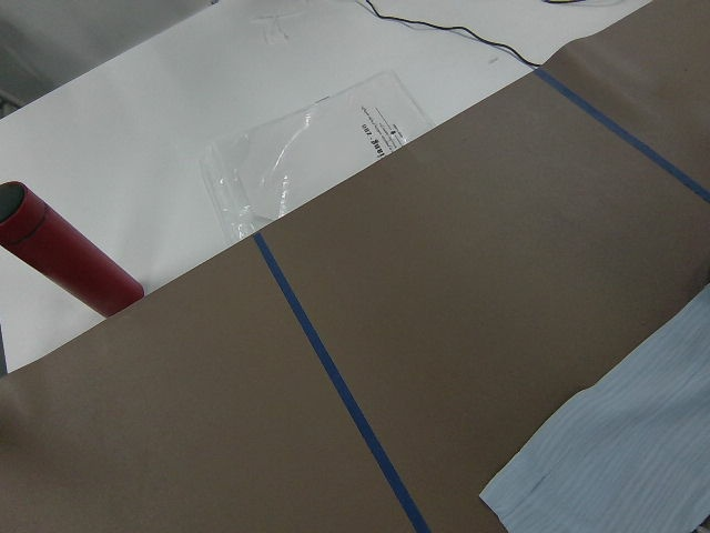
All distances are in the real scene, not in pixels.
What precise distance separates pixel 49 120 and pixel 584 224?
97.2 cm

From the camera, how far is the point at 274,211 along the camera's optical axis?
29.31 inches

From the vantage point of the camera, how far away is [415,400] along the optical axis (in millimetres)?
461

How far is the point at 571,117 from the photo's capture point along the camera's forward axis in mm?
588

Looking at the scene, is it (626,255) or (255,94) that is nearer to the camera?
(626,255)

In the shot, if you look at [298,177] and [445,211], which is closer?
[445,211]

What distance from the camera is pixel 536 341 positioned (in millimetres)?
465

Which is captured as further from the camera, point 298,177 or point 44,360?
point 298,177

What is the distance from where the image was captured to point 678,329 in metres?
0.444

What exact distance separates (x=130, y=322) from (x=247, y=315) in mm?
138

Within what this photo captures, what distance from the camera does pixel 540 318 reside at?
0.475 meters

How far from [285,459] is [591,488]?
25.2 cm

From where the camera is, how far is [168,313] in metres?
0.564

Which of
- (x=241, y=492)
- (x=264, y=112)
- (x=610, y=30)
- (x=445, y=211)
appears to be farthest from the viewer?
(x=264, y=112)

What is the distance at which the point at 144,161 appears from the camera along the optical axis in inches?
33.99

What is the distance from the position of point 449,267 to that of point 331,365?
0.506 feet

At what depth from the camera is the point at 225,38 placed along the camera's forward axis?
1.002m

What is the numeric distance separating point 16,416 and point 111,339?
0.397ft

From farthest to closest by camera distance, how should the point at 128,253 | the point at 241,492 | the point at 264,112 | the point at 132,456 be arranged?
the point at 264,112, the point at 128,253, the point at 132,456, the point at 241,492

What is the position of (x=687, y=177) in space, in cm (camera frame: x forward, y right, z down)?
(51.8, 33.4, -9.3)

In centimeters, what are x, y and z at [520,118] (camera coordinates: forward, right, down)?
(60.3, 19.3, -17.7)

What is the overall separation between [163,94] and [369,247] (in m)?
0.618

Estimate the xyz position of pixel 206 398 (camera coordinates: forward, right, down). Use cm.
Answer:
(50.4, -14.5, 12.5)
